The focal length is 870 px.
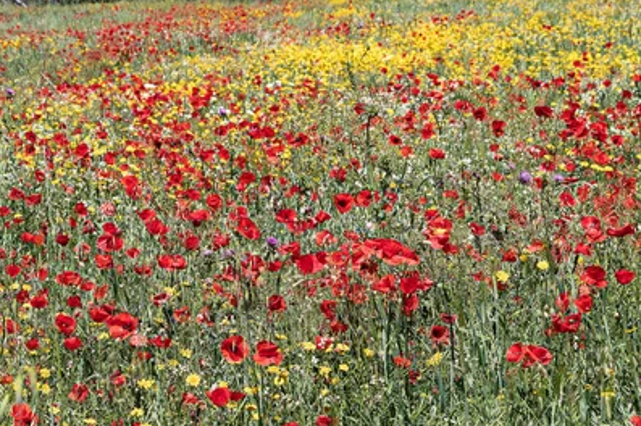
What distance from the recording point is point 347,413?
2947 mm

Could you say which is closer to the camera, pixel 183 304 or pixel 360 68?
pixel 183 304

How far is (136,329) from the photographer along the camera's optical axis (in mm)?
2947

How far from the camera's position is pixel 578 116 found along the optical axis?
6.19 m

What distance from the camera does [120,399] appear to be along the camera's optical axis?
298 centimetres

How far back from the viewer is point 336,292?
3.29 meters

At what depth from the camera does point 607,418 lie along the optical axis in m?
2.65

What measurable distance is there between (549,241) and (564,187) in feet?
4.60

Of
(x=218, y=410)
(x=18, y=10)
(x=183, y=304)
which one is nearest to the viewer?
(x=218, y=410)

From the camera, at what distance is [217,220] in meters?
4.60

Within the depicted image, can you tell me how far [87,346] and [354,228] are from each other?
5.32ft

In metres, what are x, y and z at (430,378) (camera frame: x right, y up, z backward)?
(0.38, -0.58, -3.11)

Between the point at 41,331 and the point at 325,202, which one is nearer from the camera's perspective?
the point at 41,331

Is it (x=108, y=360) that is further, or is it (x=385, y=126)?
(x=385, y=126)

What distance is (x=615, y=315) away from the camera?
3.32 m

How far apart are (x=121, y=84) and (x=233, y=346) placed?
24.5 ft

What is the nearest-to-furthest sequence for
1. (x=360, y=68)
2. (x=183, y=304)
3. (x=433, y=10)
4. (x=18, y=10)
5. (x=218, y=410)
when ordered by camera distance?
(x=218, y=410) < (x=183, y=304) < (x=360, y=68) < (x=433, y=10) < (x=18, y=10)

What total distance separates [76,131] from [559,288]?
514cm

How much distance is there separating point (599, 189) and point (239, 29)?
34.8 ft

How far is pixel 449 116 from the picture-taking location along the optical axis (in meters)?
7.18

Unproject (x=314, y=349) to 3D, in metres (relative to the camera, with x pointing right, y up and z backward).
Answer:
(-0.02, -0.45, -2.87)

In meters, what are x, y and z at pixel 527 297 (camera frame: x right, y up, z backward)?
(0.82, -0.33, -3.50)

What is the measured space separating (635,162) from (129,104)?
4321 millimetres
